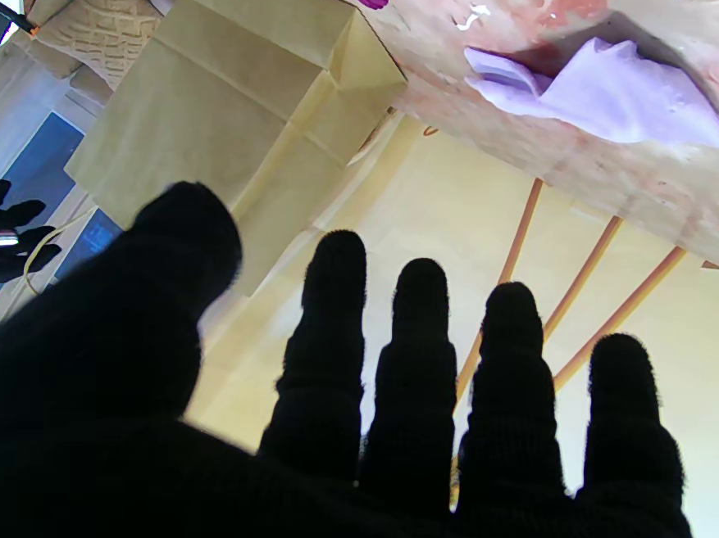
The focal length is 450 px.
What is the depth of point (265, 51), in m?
0.386
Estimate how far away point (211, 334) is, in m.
0.602
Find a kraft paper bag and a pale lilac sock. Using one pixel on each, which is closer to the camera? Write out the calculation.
Kraft paper bag: at (213, 109), depth ≈ 39.5 cm
Pale lilac sock: at (598, 93), depth ≈ 22.3 cm
Compare the depths: 22.3 < 39.5
Closer to the camera: pale lilac sock
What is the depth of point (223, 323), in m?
0.605
